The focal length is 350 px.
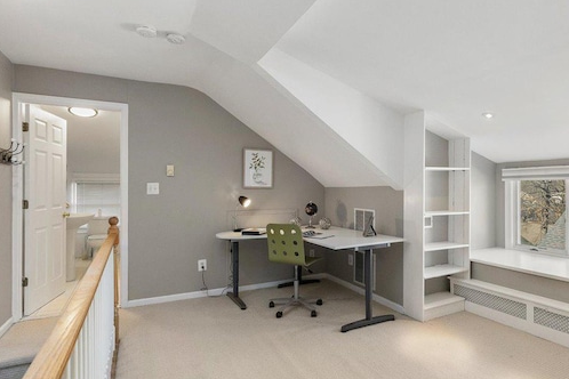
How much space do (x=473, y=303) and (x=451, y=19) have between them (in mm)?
2576

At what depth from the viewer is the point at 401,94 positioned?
2837 mm

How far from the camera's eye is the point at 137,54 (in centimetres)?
295

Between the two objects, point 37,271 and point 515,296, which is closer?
point 515,296

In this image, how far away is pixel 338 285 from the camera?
165 inches

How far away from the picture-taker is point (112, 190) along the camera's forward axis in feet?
19.9

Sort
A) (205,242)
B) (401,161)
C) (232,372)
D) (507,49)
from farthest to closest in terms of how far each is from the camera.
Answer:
(205,242)
(401,161)
(232,372)
(507,49)

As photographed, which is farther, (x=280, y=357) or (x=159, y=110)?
(x=159, y=110)

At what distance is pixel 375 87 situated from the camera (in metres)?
2.86

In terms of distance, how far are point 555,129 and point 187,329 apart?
3.42 meters

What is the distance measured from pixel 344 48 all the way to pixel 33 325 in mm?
3310

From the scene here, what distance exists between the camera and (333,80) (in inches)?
114

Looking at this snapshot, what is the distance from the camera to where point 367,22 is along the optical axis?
2.02 metres

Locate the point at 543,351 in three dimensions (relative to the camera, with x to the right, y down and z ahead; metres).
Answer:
(1.89, 1.18, 2.39)

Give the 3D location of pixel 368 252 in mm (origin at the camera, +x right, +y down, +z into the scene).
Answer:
(741, 555, 3005)

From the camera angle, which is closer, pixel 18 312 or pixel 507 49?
pixel 507 49

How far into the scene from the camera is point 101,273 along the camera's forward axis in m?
1.58

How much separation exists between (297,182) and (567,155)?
282 centimetres

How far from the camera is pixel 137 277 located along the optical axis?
364cm

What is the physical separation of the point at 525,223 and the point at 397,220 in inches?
61.2

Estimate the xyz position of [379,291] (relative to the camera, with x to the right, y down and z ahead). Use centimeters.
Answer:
(100, 107, 356)

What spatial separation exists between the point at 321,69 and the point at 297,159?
158cm

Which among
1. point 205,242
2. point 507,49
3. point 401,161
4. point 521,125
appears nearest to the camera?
point 507,49
